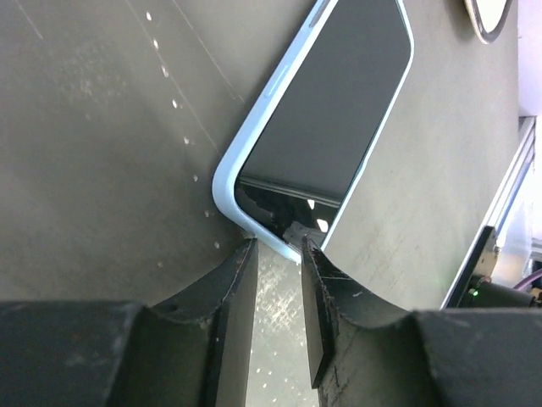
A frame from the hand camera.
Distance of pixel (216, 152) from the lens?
Approx. 132 mm
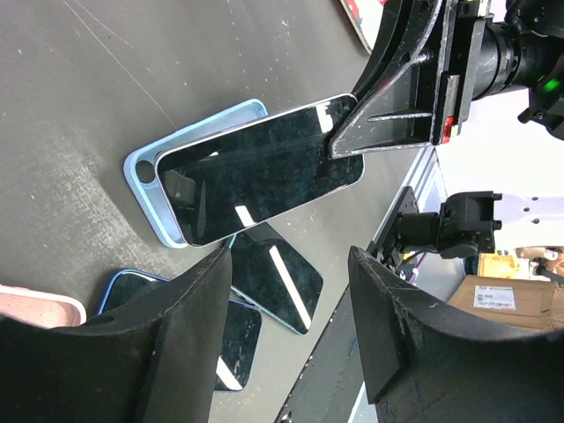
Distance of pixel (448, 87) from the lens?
Approx. 235 mm
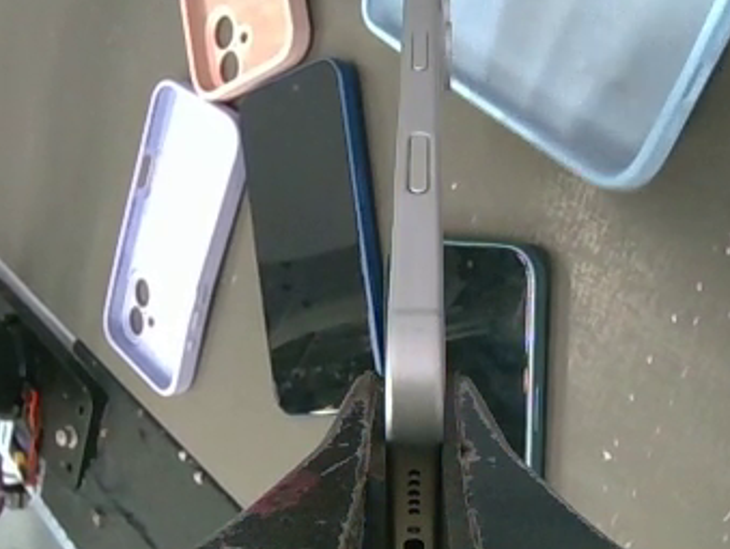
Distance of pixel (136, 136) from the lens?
Approx. 474 mm
